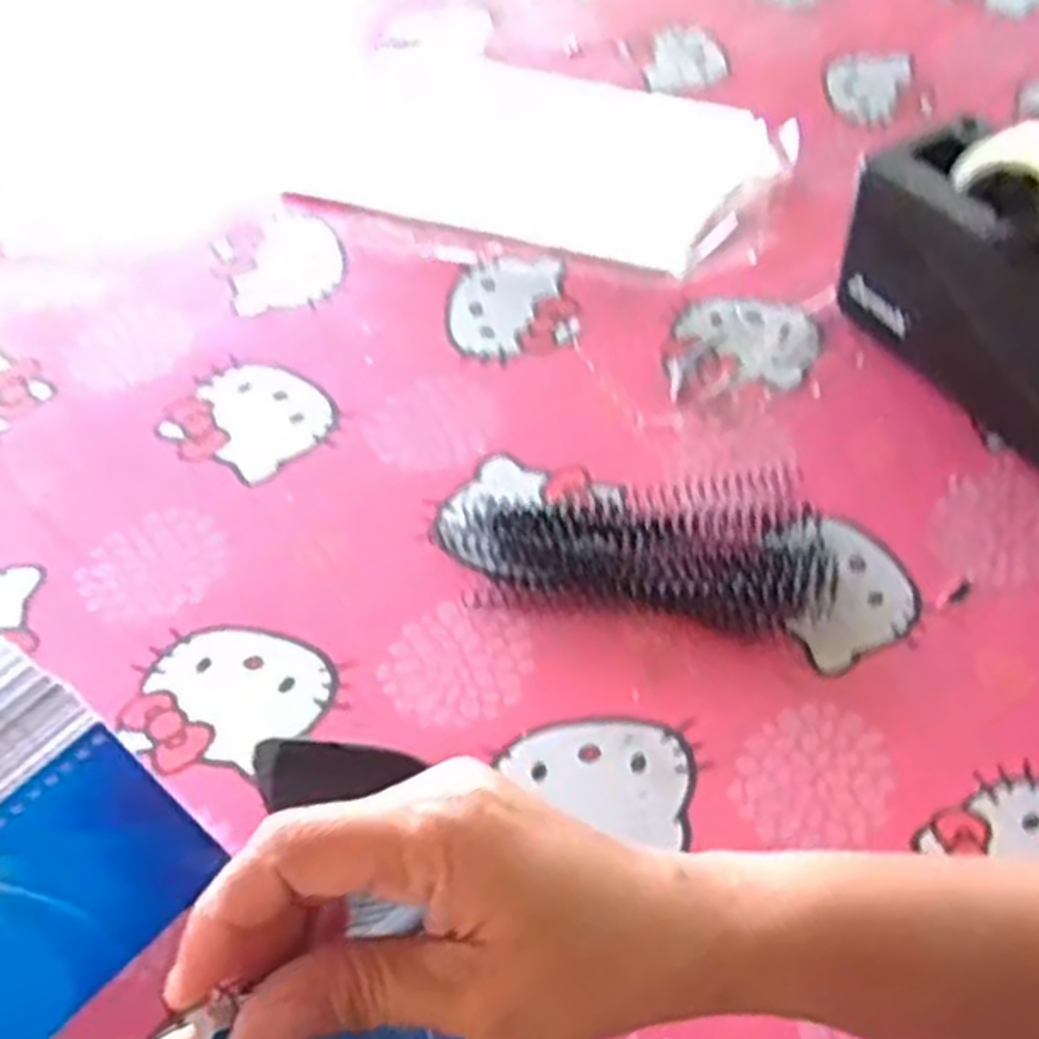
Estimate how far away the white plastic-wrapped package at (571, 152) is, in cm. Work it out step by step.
Opposite edges: (309, 114), (760, 202)
True size ≈ 29.8 cm
Size in pixels = √((760 - 309)² + (202 - 114)²) = 460 px
Focal length ≈ 1070 px
Depth = focal length · true size / size in pixels = 1070 · 29.8 / 460 = 69.3 cm
